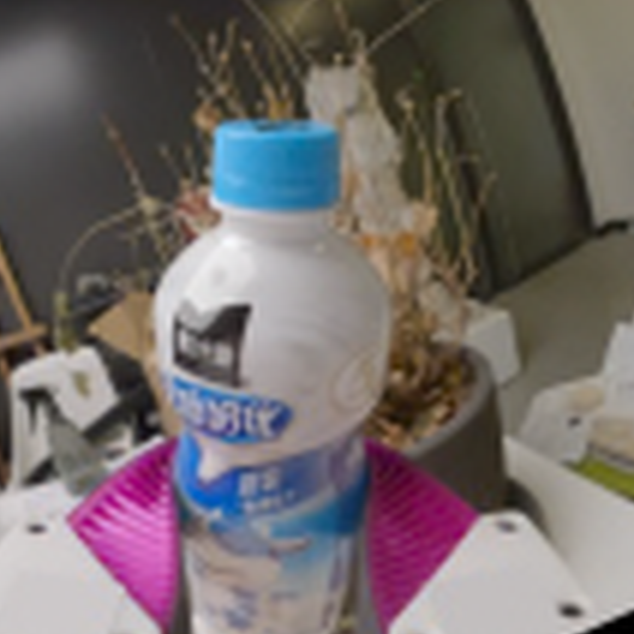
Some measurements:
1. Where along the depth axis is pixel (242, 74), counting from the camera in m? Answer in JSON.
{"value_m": 2.36}
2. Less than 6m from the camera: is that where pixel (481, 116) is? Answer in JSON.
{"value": true}
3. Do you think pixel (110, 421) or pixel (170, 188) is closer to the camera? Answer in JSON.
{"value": "pixel (110, 421)"}
